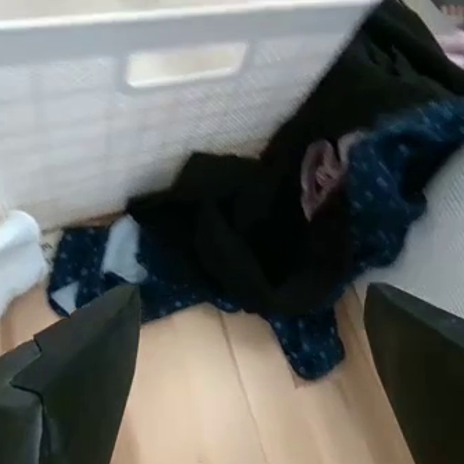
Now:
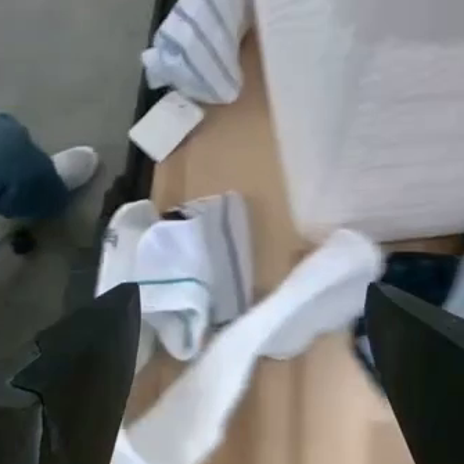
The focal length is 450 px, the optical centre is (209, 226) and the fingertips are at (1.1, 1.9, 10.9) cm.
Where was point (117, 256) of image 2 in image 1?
out of view
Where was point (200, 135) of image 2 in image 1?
out of view
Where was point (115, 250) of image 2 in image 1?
out of view
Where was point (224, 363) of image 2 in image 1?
out of view
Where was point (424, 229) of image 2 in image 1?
[84, 209]
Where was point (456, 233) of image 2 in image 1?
[112, 212]
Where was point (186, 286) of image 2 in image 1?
out of view
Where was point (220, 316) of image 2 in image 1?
out of view
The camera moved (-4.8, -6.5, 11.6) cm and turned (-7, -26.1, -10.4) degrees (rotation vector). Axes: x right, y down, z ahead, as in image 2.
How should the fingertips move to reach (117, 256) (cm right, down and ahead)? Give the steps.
Match in image 1: out of view, so can't triangulate
Depth by eye ≈ 23.1 cm
Right of the camera = (x - centre x) * depth / focal length = (117 - 209) * 23.1 / 450 = -4.7 cm
Down from the camera = (y - centre y) * depth / focal length = (256 - 226) * 23.1 / 450 = 1.5 cm
From the fingertips = (right, down, depth) - fingertips = (-4.7, 1.5, 23.1) - (1.1, 1.9, 10.9) = (-5.8, -0.4, 12.2) cm
Is that point where the fingertips would close? no
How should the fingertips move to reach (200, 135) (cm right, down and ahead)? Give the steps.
Match in image 1: out of view, so can't triangulate
Depth by eye ≈ 32.7 cm
Right of the camera = (x - centre x) * depth / focal length = (200 - 209) * 32.7 / 450 = -0.7 cm
Down from the camera = (y - centre y) * depth / focal length = (135 - 226) * 32.7 / 450 = -6.6 cm
From the fingertips = (right, down, depth) - fingertips = (-0.7, -6.6, 32.7) - (1.1, 1.9, 10.9) = (-1.8, -8.5, 21.8) cm
Is that point where the fingertips would close? no
